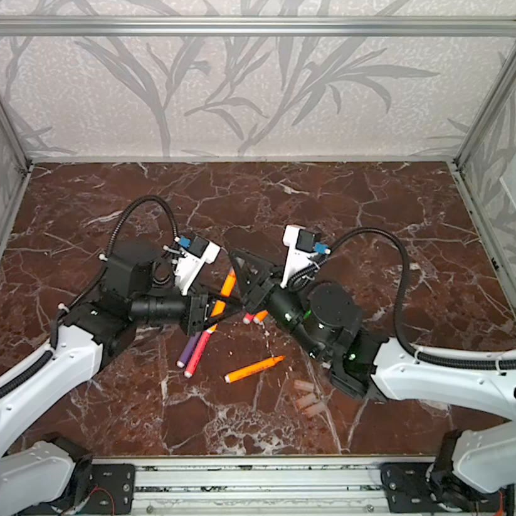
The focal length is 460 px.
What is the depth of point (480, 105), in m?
1.15
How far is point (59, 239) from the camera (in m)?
1.08
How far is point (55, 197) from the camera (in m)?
1.17
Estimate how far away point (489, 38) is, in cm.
101.5
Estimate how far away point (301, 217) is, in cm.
112.5
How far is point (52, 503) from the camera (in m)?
0.68
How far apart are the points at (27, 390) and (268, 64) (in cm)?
83.6
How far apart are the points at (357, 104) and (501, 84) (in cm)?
32.1
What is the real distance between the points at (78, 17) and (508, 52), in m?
0.95
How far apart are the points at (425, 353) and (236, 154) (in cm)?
80.8
